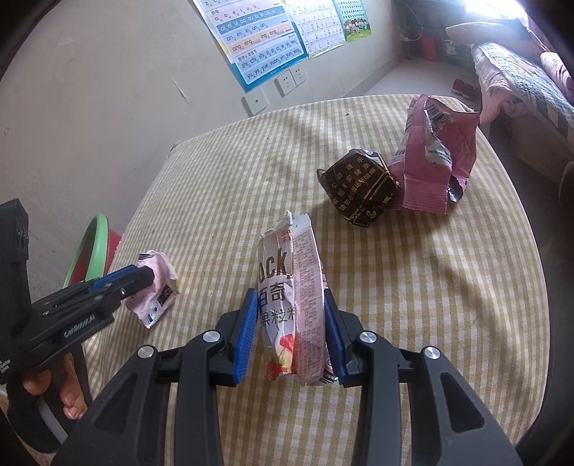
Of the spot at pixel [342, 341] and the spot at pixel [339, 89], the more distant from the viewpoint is the spot at pixel [339, 89].
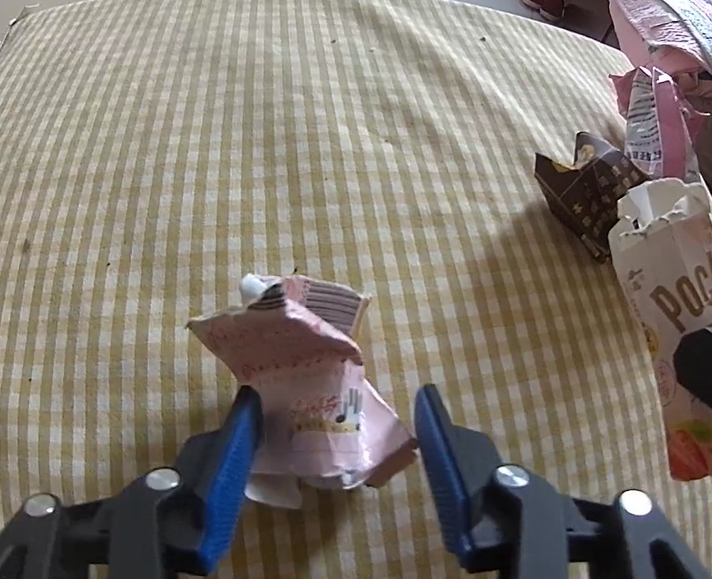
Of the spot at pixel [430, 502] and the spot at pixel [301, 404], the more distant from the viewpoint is the spot at pixel [430, 502].
